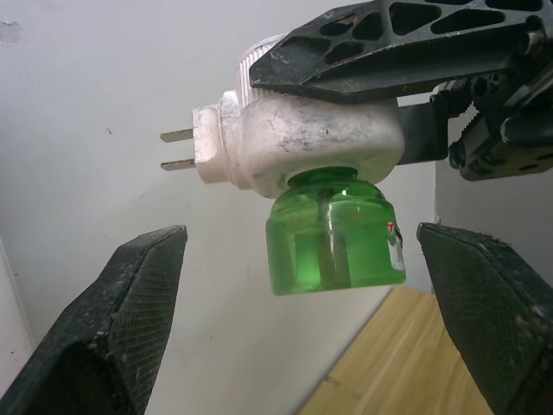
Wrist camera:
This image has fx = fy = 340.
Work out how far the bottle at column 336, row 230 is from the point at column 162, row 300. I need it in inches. 2.0
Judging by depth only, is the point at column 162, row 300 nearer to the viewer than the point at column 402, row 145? Yep
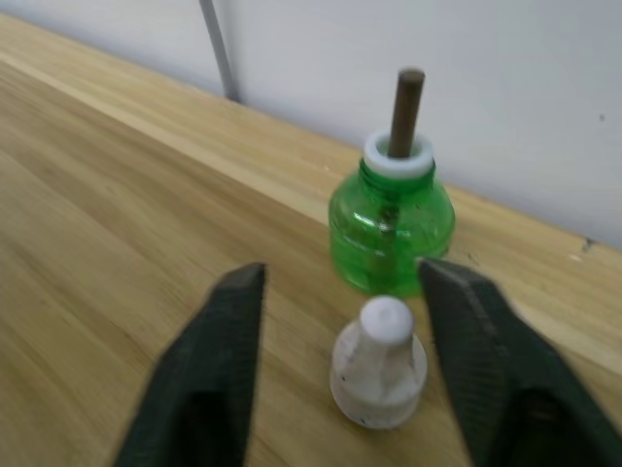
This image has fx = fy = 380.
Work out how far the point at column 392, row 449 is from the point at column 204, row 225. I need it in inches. 4.9
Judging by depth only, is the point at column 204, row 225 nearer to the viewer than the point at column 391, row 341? Nope
